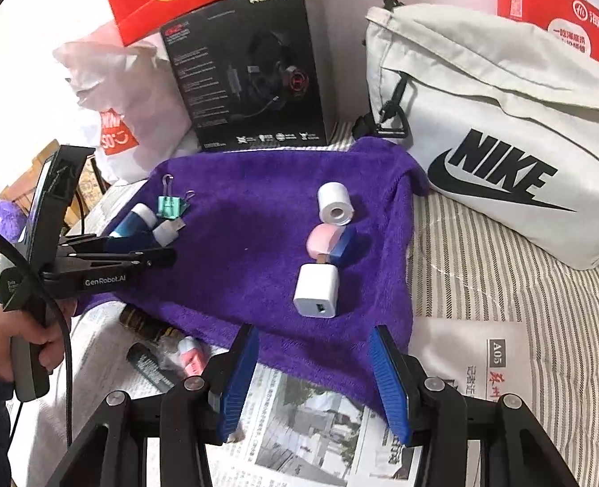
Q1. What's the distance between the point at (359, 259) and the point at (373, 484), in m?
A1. ~0.17 metres

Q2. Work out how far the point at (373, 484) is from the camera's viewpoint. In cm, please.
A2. ~11 centimetres

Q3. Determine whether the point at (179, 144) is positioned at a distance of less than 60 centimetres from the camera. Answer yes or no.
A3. yes

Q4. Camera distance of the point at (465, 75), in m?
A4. ~0.18 metres

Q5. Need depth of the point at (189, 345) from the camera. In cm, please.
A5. ~19 centimetres

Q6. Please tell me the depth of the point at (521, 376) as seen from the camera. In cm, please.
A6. ~12 centimetres

